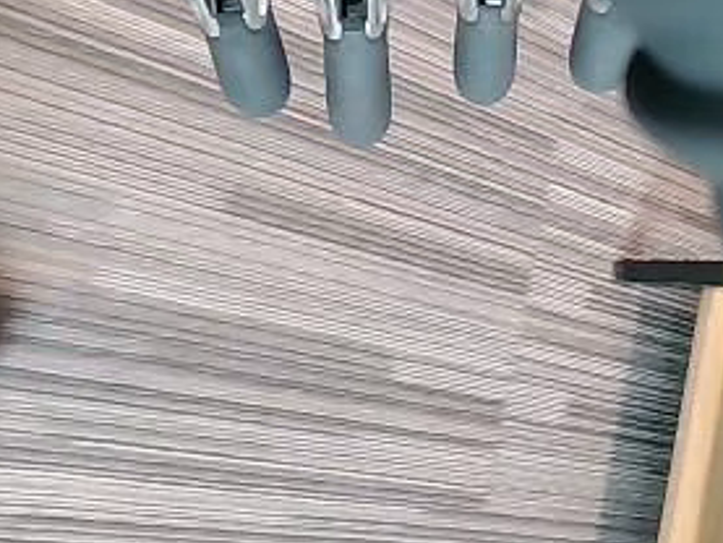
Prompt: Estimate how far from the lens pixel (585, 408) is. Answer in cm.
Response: 80.8

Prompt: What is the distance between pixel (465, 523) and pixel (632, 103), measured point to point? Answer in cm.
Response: 71.4

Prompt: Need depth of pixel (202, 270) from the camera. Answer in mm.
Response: 594

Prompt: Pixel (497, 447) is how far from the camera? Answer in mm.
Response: 752

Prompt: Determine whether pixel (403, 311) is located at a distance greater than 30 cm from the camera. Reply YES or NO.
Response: YES

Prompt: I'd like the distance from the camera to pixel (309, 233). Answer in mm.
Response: 639

